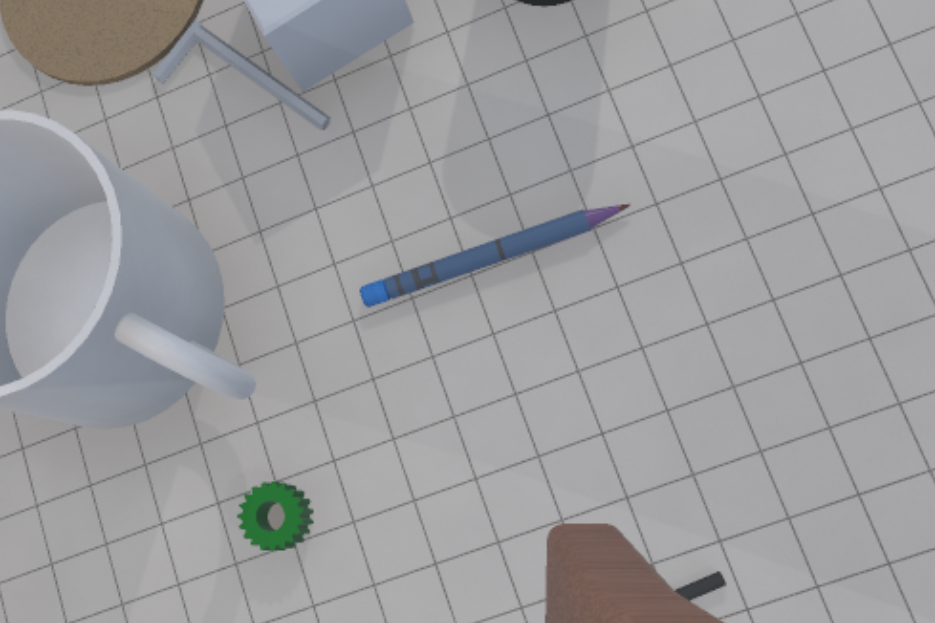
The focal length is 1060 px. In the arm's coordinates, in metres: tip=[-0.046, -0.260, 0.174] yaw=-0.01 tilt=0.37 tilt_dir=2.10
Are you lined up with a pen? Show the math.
Pen: pixel (486, 255)
Where the gripper would land: (450, 564)
Offset right in the image ≈ 0.015 m
Offset up in the image ≈ 0.107 m
Image right, in the arm's axes = (cos(yaw), sin(yaw)) = (cos(-0.01), sin(-0.01)) = (1.000, -0.010)
Image up, in the arm's axes = (-sin(yaw), cos(yaw)) = (0.010, 1.000)
Move = offset right · image right + offset up · image up = 0.015 · (1.000, -0.010) + 0.107 · (0.010, 1.000) = (0.016, 0.107) m
New position = tip + move = (-0.046, -0.260) + (0.016, 0.107) = (-0.030, -0.153) m
Length of the move = √(0.016² + 0.107²) = 0.108 m
Lined up (within 0.02 m)? 0.108 ≥ 0.02, so no
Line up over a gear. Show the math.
Gear: pixel (260, 509)
Where the gripper would land: (450, 564)
Offset right in the image ≈ -0.066 m
Offset up in the image ≈ 0.018 m
Image right, in the arm's axes = (cos(yaw), sin(yaw)) = (cos(-0.01), sin(-0.01)) = (1.000, -0.010)
Image up, in the arm's axes = (-sin(yaw), cos(yaw)) = (0.010, 1.000)
Move = offset right · image right + offset up · image up = -0.066 · (1.000, -0.010) + 0.018 · (0.010, 1.000) = (-0.066, 0.019) m
New position = tip + move = (-0.046, -0.260) + (-0.066, 0.019) = (-0.112, -0.241) m
Length of the move = √((-0.066)² + 0.019²) = 0.069 m
Already lined up (within 0.02 m)? 0.069 ≥ 0.02, so no
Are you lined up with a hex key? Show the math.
Hex key: pixel (243, 67)
Where the gripper would land: (450, 564)
Offset right in the image ≈ -0.078 m
Offset up in the image ≈ 0.187 m
Image right, in the arm's axes = (cos(yaw), sin(yaw)) = (cos(-0.01), sin(-0.01)) = (1.000, -0.010)
Image up, in the arm's axes = (-sin(yaw), cos(yaw)) = (0.010, 1.000)
Move = offset right · image right + offset up · image up = -0.078 · (1.000, -0.010) + 0.187 · (0.010, 1.000) = (-0.076, 0.188) m
New position = tip + move = (-0.046, -0.260) + (-0.076, 0.188) = (-0.122, -0.072) m
Length of the move = √((-0.076)² + 0.188²) = 0.203 m
Lined up (within 0.02 m)? 0.203 ≥ 0.02, so no
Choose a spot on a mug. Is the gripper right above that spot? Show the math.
Mug: pixel (29, 272)
Where the gripper would land: (450, 564)
Offset right in the image ≈ -0.165 m
Offset up in the image ≈ 0.111 m
Image right, in the arm's axes = (cos(yaw), sin(yaw)) = (cos(-0.01), sin(-0.01)) = (1.000, -0.010)
Image up, in the arm's axes = (-sin(yaw), cos(yaw)) = (0.010, 1.000)
Move = offset right · image right + offset up · image up = -0.165 · (1.000, -0.010) + 0.111 · (0.010, 1.000) = (-0.164, 0.113) m
New position = tip + move = (-0.046, -0.260) + (-0.164, 0.113) = (-0.210, -0.147) m
Length of the move = √((-0.164)² + 0.113²) = 0.199 m
Lined up (within 0.02 m)? 0.199 ≥ 0.02, so no
